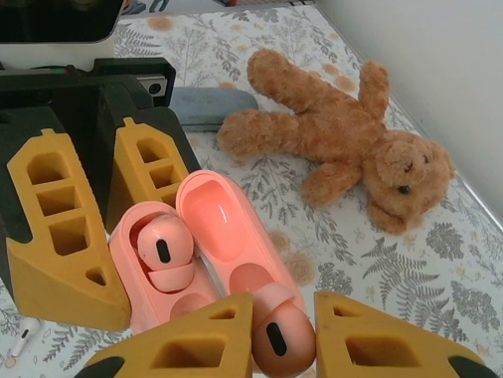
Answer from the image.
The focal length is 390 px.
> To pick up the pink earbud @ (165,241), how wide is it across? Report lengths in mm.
15 mm
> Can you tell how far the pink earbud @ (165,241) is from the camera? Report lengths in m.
0.11 m
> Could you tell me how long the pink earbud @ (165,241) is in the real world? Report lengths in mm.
22 mm
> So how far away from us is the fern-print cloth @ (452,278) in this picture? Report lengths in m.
0.52 m
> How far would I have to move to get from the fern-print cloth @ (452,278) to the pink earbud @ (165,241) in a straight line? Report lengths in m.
0.50 m
